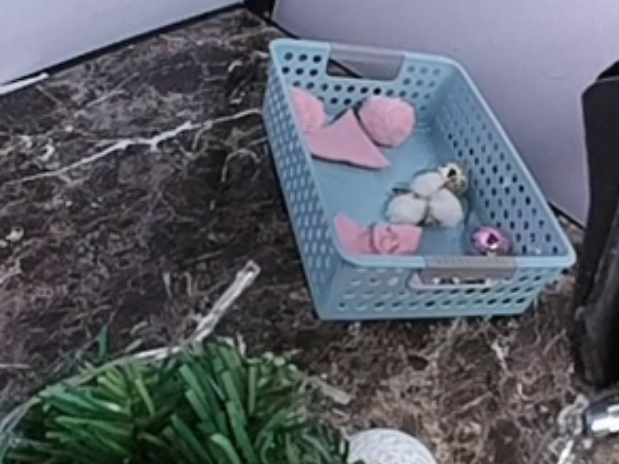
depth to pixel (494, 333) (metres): 0.60
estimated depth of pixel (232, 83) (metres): 0.77
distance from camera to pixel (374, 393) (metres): 0.52
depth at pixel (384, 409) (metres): 0.51
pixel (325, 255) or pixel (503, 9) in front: pixel (325, 255)
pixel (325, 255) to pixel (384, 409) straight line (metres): 0.12
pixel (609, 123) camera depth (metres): 0.15
